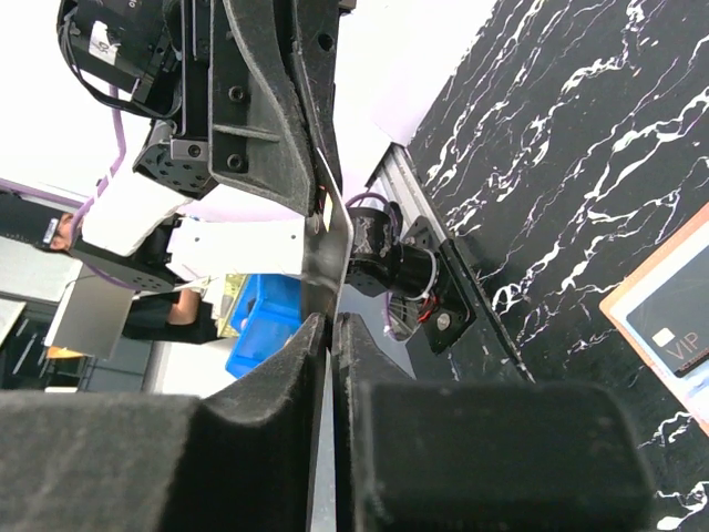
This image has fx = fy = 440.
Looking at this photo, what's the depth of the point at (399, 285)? 0.500 meters from the camera.
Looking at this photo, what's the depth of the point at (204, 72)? 0.205 meters from the camera.
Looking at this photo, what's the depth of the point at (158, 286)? 0.522 meters from the camera.
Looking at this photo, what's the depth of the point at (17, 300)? 2.736 meters from the camera.
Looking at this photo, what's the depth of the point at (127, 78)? 0.266 meters from the camera.
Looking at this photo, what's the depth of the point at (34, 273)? 2.783 meters from the camera.
